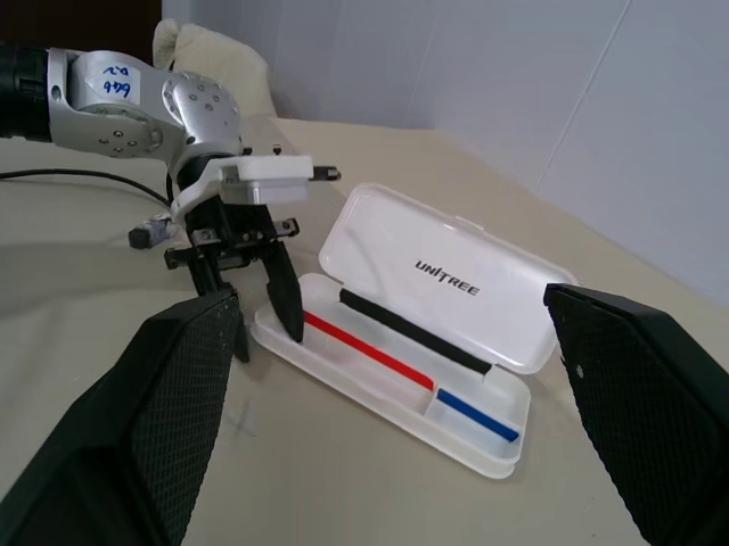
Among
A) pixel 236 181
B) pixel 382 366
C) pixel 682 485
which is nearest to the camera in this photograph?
pixel 682 485

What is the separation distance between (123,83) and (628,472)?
1.024 feet

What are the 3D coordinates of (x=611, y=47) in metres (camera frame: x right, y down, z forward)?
(0.387, -0.345, 0.682)

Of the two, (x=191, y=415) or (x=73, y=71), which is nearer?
(x=191, y=415)

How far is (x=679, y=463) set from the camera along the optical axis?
6.1 cm

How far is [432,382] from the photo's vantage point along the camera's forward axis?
31.2 centimetres

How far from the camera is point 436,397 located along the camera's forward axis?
30.4 cm

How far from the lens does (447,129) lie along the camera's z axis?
92.2cm

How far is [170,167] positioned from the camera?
0.311 m

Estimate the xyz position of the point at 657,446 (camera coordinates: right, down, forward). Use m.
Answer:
(0.044, 0.026, 0.065)

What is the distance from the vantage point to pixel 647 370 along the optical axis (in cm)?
6.8

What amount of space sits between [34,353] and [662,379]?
1.021 ft

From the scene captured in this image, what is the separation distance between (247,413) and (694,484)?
9.48 inches

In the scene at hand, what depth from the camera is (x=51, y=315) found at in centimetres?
28.9

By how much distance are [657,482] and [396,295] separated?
0.883ft

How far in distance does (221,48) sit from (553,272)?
1.056m

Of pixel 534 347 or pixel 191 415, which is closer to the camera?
pixel 191 415

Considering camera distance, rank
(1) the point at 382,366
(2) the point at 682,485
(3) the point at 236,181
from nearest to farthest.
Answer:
(2) the point at 682,485, (3) the point at 236,181, (1) the point at 382,366

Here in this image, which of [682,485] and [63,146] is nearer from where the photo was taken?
[682,485]

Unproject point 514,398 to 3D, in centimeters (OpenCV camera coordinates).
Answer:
(11.3, 9.2, 32.5)

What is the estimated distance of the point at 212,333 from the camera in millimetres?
85

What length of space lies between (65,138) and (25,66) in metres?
0.042

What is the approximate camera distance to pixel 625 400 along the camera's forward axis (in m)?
0.073
